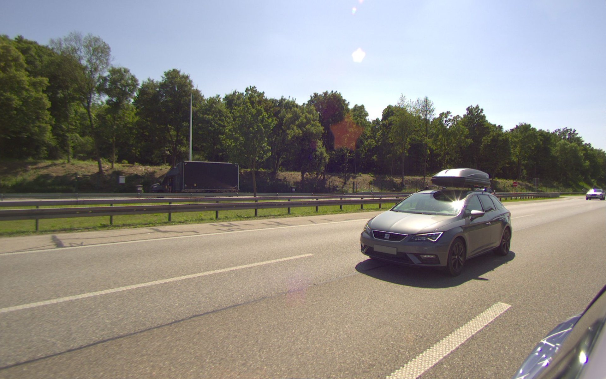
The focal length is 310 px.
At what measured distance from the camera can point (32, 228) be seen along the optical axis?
1116 centimetres

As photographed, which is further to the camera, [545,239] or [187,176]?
[187,176]

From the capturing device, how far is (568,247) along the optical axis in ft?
25.8

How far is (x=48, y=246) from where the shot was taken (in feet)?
23.8

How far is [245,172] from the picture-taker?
5348 centimetres

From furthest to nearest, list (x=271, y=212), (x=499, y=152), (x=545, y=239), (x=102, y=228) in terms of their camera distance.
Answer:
(x=499, y=152), (x=271, y=212), (x=102, y=228), (x=545, y=239)

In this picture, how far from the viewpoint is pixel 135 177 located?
43026mm

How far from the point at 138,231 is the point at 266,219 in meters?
5.23

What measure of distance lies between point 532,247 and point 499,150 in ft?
235

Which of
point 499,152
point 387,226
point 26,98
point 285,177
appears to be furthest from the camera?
point 499,152

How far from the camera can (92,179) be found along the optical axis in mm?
40095

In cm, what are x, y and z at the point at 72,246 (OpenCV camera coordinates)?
(-532, 137, 735)

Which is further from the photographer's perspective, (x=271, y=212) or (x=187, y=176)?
(x=187, y=176)

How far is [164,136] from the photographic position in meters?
52.9

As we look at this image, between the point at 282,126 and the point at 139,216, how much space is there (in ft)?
137

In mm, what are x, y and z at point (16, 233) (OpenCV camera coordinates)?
(-8028, 1301, 8915)

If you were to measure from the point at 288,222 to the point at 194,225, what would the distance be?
3.55 meters

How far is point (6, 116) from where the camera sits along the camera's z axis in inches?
1104

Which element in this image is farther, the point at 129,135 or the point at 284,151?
the point at 129,135

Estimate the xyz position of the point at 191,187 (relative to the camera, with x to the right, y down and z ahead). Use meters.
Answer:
(-11.34, 0.19, 33.05)

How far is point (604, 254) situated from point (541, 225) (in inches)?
231

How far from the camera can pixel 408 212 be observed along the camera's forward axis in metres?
6.22

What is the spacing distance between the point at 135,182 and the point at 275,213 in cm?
3210
